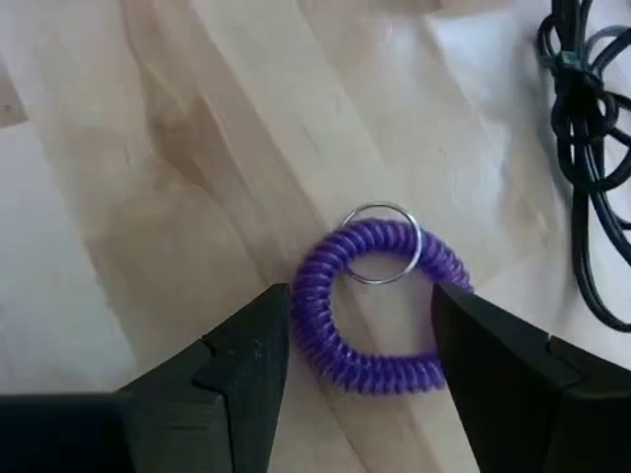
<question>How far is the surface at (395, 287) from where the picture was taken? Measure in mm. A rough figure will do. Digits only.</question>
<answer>122</answer>
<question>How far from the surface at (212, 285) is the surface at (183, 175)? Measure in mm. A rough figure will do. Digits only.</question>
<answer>31</answer>
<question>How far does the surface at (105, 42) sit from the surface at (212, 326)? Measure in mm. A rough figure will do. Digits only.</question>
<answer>86</answer>
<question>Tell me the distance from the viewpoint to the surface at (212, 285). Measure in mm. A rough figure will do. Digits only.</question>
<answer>112</answer>
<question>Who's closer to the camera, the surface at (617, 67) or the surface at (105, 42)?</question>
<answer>surface at (105, 42)</answer>
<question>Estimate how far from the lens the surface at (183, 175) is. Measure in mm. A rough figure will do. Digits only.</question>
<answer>118</answer>
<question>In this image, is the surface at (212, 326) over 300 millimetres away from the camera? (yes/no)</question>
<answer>no</answer>
